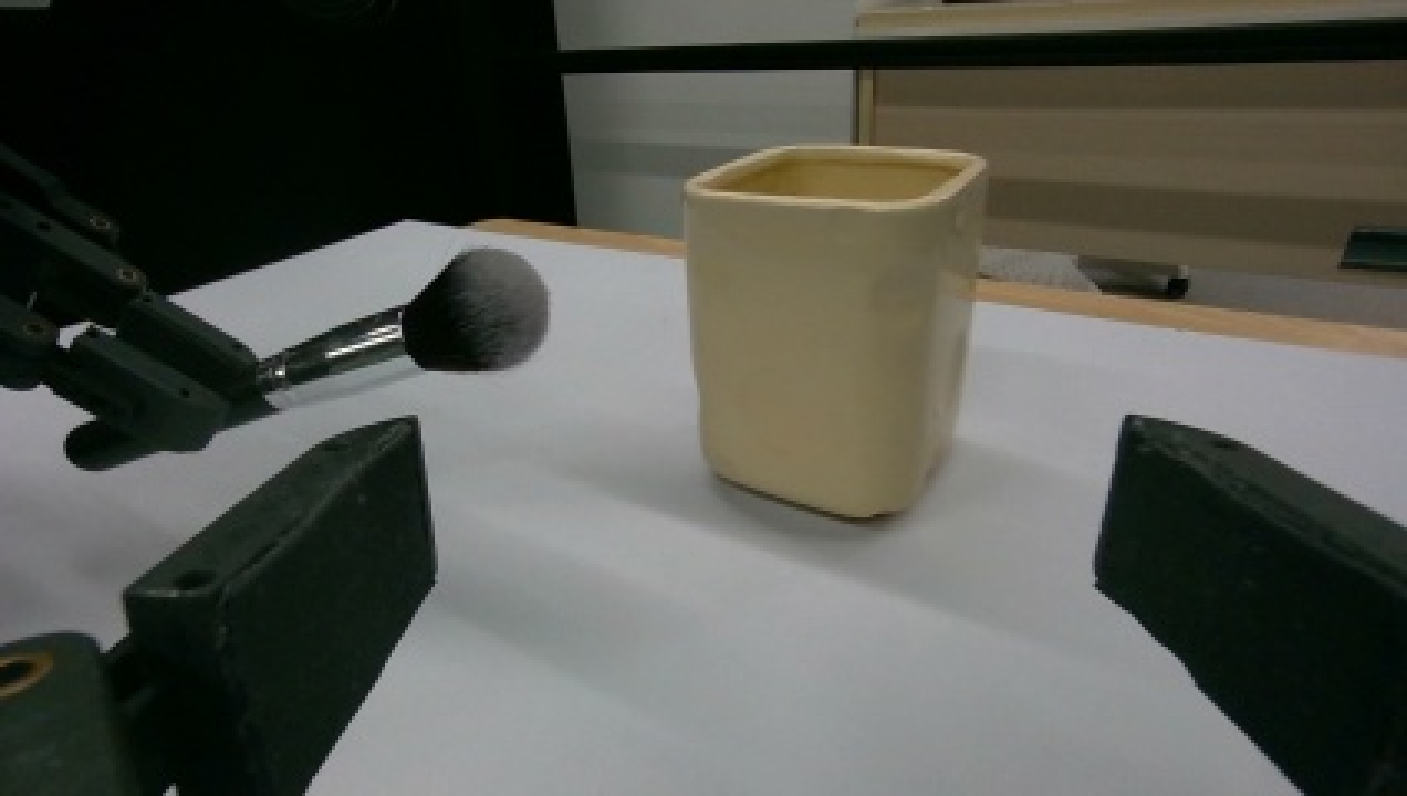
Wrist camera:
Q1. If this shot were displayed unmirrored, unlike a selfie preview, is the silver ferrule on the left or right of the cup?
[1] right
[2] left
A1. [2]

Q2. If the arm reached for the image centre instead of the silver ferrule, which way would it be off from the silver ferrule, right or left?
[1] left
[2] right
A2. [2]

